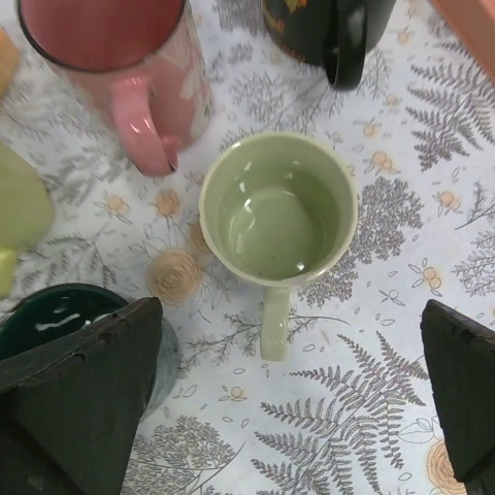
Panning a tight window horizontally from the pink mug at [121, 43] toward the light green cup: is that a pan to the right or left?

Right.

If this image is rotated 90 degrees counterclockwise, would the handle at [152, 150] end up below or above the gripper?

Below.

If the photo were cut vertically halfway between the light green cup and the handle, would the handle be on the right or left piece?

Left.

Counting pixel rows from the top of the image, which of the light green cup or the dark green mug at [324, 31] has the higher row index?

The light green cup.

If you crop this photo a little at a time from the top edge, which of the pink mug at [121, 43] or the light green cup gets cut off first?

The pink mug.

